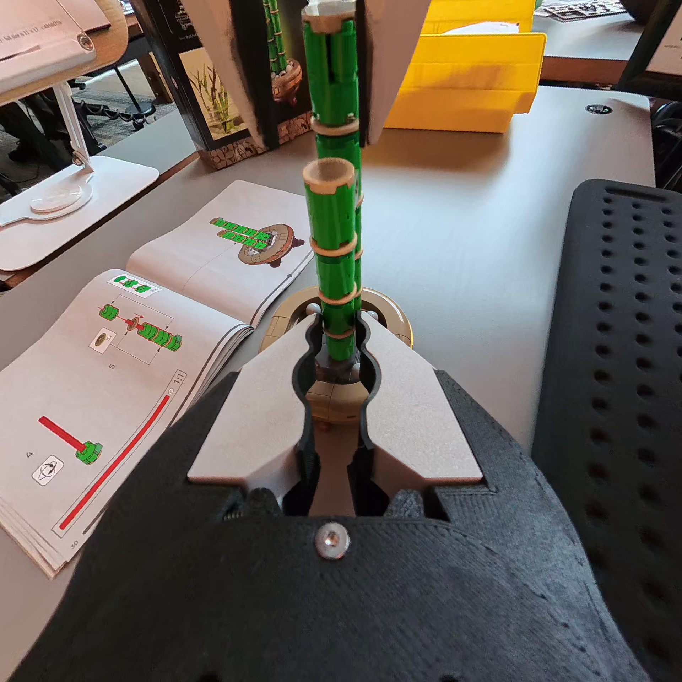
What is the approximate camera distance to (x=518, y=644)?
3.9 centimetres

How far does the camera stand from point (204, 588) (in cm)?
4.5

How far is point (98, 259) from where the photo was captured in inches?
12.56

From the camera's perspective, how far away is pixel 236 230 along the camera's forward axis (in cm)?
33.1

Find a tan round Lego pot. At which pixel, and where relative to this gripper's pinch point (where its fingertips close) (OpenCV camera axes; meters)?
(391, 313), offset (0.033, -0.003, 0.034)

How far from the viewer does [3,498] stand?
19.0 centimetres

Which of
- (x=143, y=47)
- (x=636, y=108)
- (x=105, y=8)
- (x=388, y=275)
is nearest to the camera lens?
(x=388, y=275)

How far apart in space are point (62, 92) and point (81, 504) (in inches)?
17.05

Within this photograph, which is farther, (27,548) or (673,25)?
(673,25)

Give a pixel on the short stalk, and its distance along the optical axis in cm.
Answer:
[332,236], 9.6 cm

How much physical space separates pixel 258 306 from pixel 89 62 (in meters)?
0.321

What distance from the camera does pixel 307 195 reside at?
88 mm

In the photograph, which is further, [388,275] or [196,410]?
[388,275]

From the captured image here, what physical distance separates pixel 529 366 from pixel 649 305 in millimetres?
100

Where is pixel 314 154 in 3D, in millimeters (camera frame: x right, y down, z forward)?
(-39, -271, 416)

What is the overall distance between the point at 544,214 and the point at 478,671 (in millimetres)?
383

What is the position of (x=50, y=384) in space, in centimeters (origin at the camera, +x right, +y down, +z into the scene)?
(-23.8, 3.5, 23.5)

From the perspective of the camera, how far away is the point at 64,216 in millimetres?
365

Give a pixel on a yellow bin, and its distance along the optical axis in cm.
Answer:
[461, 81], 37.1 cm

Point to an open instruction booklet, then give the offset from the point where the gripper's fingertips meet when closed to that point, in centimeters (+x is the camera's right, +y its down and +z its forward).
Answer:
(111, 369), offset (-18.9, 3.8, 8.4)

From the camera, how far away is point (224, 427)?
2.99 inches

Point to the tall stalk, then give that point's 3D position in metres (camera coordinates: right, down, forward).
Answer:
[334,74], at (-0.002, -0.072, 0.078)
